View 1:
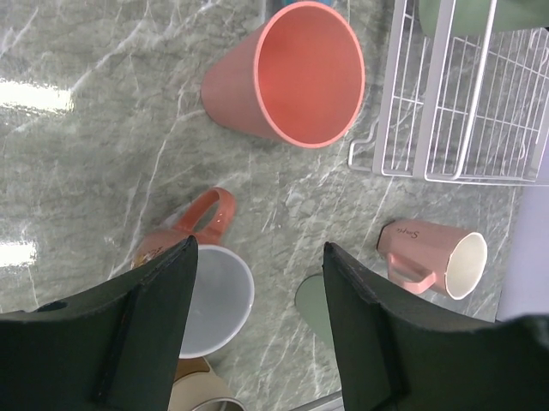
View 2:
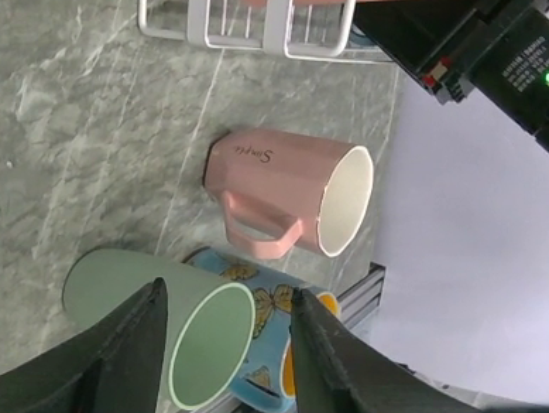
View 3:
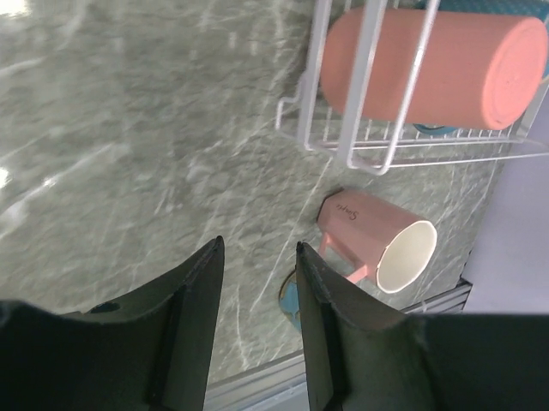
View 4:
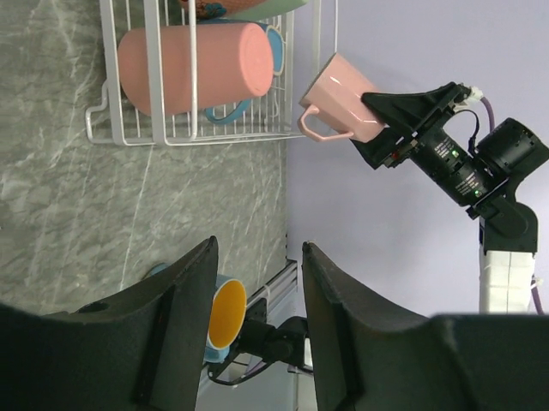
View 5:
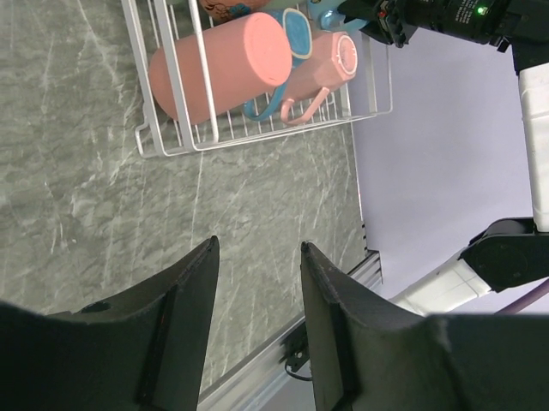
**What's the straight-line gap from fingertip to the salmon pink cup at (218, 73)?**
Distance from the claw tips to the salmon pink cup at (218, 73) is estimated at 7.6 inches.

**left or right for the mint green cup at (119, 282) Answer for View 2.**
With respect to the fingers, the mint green cup at (119, 282) is located on the left.

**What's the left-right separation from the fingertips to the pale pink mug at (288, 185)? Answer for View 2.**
The TCP must translate sideways to align with the pale pink mug at (288, 185), by 1.2 inches to the right.

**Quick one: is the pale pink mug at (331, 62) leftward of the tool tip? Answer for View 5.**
no

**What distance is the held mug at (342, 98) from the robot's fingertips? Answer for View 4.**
The held mug at (342, 98) sits 13.2 inches from the gripper's fingertips.

